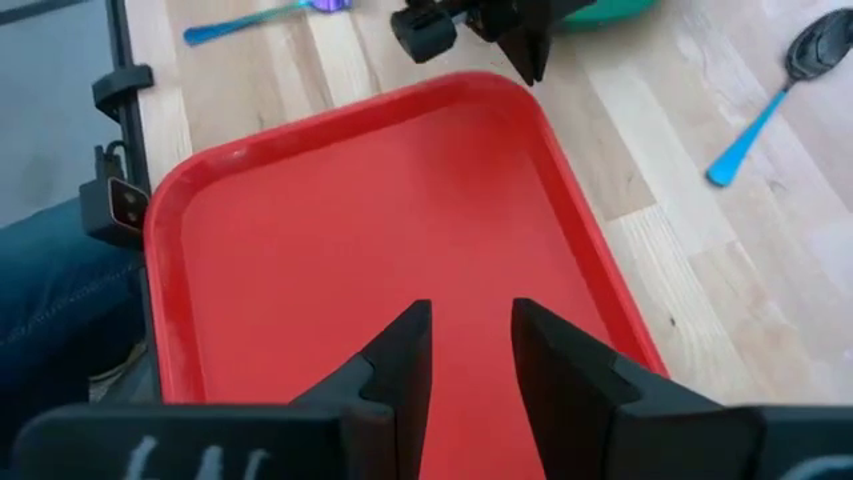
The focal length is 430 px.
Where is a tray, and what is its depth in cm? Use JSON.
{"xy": [401, 200], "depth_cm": 37.0}
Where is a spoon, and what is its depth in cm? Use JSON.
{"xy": [821, 46], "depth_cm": 36.7}
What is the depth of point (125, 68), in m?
0.423
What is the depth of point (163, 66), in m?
0.431
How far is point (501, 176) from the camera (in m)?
0.371
